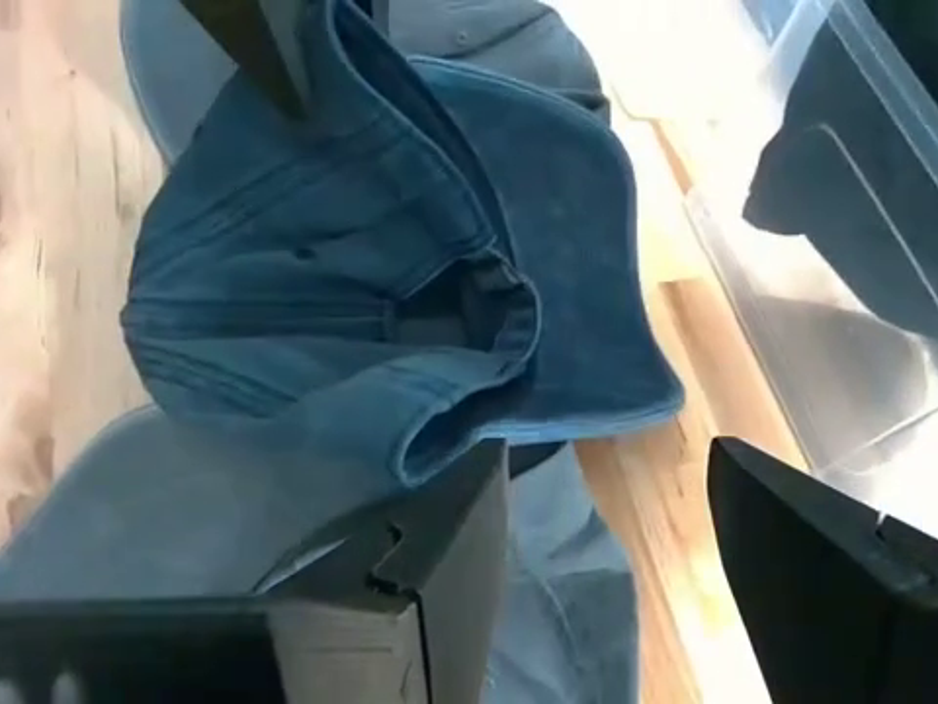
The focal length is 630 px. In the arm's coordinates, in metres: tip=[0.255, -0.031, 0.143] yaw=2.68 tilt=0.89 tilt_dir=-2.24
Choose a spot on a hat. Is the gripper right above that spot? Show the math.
Hat: pixel (383, 313)
Spot straight below the gripper: (484, 592)
Error right in the picture ≈ -0.051 m
Error up in the picture ≈ 0.103 m
Picture right, in the arm's axes = (cos(yaw), sin(yaw)) = (cos(2.68), sin(2.68)) = (-0.895, 0.445)
Picture up, in the arm's axes = (-sin(yaw), cos(yaw)) = (-0.445, -0.895)
Move = error right × picture right + error up × picture up = -0.051 × (-0.895, 0.445) + 0.103 × (-0.445, -0.895) = (0.000, -0.115) m
Goal = tip + move = (0.255, -0.031) + (0.000, -0.115) = (0.255, -0.146) m
Length of the move = √(0.000² + (-0.115)²) = 0.115 m
Lined up (within 0.02 m)? 0.115 ≥ 0.02, so no
